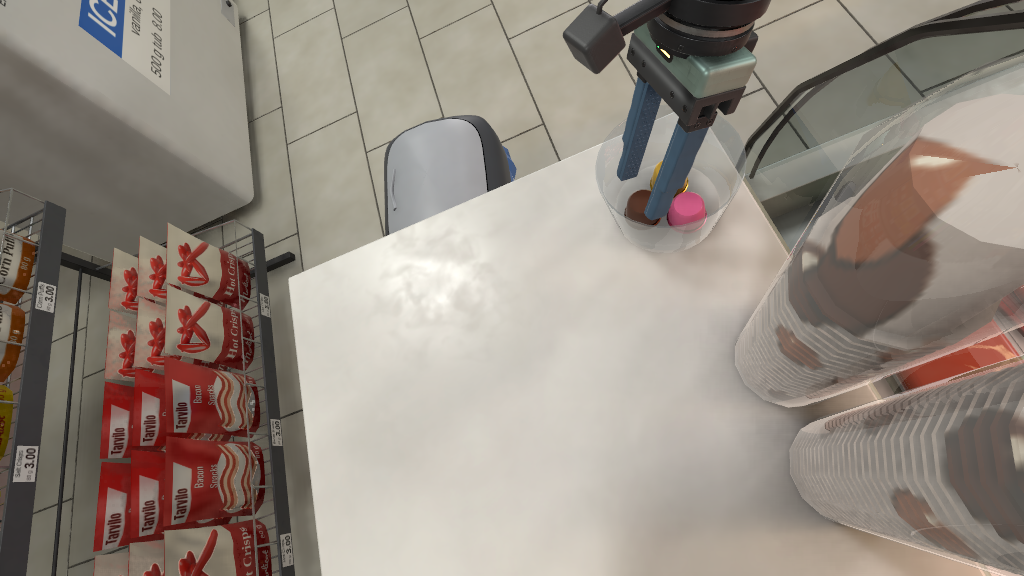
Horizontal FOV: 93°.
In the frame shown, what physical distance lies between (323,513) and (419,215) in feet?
1.771

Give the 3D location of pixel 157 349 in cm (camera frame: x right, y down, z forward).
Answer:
(-82.5, 14.3, 112.5)

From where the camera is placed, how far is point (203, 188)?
1576mm

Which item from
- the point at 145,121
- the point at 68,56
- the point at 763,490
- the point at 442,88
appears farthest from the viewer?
the point at 442,88

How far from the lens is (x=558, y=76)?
1569mm

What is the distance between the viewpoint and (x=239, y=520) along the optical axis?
4.417 ft

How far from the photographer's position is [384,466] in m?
0.459

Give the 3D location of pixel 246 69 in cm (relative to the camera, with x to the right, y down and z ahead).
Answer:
(-111.4, -91.7, 202.9)

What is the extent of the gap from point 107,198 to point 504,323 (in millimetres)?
1644

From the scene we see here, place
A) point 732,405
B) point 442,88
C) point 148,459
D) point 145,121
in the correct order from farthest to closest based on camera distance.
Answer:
point 442,88 > point 145,121 > point 148,459 > point 732,405

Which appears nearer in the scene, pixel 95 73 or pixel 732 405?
pixel 732 405

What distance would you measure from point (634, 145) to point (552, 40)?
1.413m

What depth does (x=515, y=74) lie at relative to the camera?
63.81 inches

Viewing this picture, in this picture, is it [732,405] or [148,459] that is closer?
[732,405]

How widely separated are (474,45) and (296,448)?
1443 mm

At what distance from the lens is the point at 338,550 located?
444mm

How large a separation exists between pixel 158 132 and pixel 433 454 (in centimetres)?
144.1

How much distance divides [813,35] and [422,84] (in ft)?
4.018

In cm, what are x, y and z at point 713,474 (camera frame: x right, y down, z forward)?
(16.0, 14.8, 38.4)

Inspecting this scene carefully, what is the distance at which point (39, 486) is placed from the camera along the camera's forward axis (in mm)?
1579

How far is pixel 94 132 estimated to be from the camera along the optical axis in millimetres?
1297

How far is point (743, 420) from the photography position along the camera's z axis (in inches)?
15.40

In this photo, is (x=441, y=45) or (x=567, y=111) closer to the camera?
(x=567, y=111)
